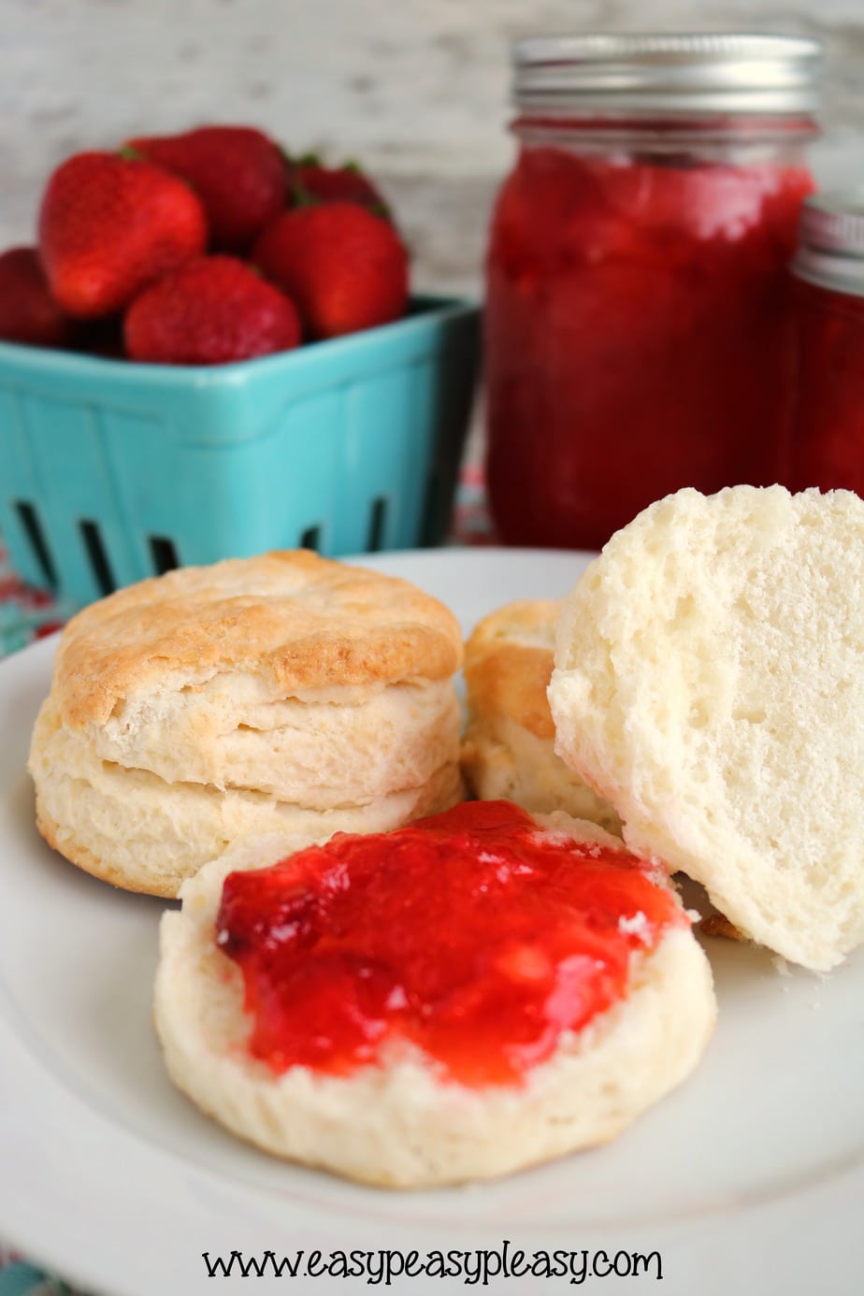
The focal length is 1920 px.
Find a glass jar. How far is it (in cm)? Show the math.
Pixel: (641, 276)
Endpoints: (583, 544), (692, 39)
Apparent size = sqrt((692 - 583)^2 + (544 - 39)^2) = 517 px
Actual size: about 11.7 cm
Distance = focal length * actual size / apparent size = 1920 * 11.7 / 517 = 43.5 cm
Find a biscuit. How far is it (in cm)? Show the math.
Pixel: (403, 1083)
Endpoints: (162, 1044), (686, 1074)
Apparent size = sqrt((686 - 162)^2 + (1074 - 1044)^2) = 525 px
Actual size: about 7.7 cm
Distance = focal length * actual size / apparent size = 1920 * 7.7 / 525 = 28.2 cm
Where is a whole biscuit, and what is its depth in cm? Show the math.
Pixel: (244, 714)
Endpoints: (30, 769), (457, 656)
Apparent size = sqrt((457 - 30)^2 + (769 - 656)^2) = 442 px
Actual size: about 7.7 cm
Distance = focal length * actual size / apparent size = 1920 * 7.7 / 442 = 33.4 cm
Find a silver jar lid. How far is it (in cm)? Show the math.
Pixel: (666, 74)
Endpoints: (513, 74), (819, 74)
Apparent size = 819 - 513 = 306 px
Actual size: about 6.6 cm
Distance = focal length * actual size / apparent size = 1920 * 6.6 / 306 = 41.4 cm
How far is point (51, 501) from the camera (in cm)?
45.7
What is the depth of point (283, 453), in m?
0.439
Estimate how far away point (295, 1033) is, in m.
0.284
